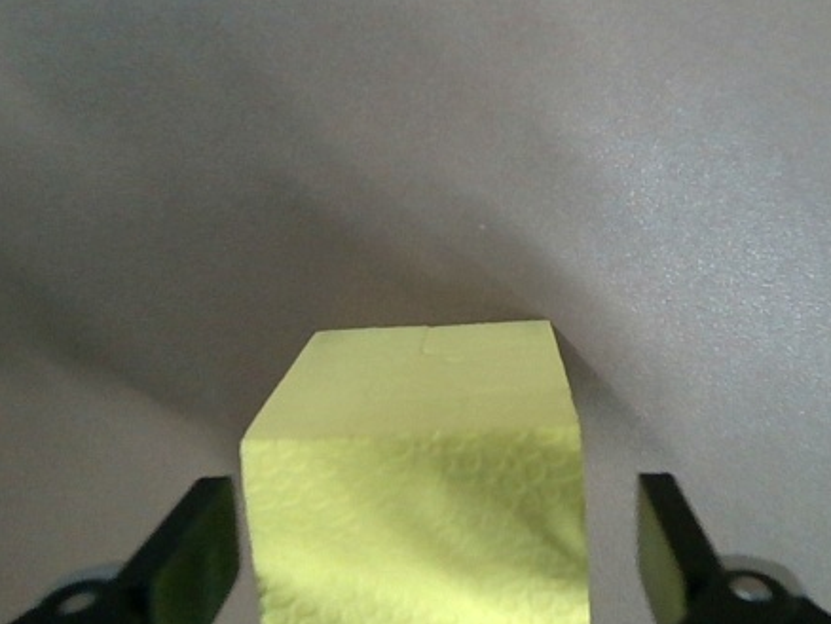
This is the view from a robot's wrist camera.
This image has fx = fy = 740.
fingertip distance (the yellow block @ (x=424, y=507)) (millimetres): 43
